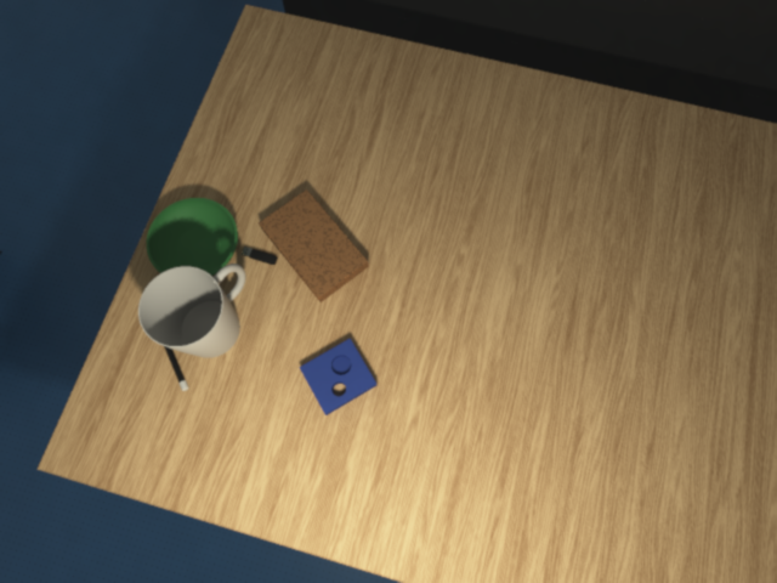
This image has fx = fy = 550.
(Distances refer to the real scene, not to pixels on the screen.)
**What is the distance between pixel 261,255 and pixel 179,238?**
11.8 cm

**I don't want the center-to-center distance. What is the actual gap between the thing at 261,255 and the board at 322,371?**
14.3 cm

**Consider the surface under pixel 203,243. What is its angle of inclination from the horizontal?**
0°

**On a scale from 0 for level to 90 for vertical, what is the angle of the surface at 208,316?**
0°

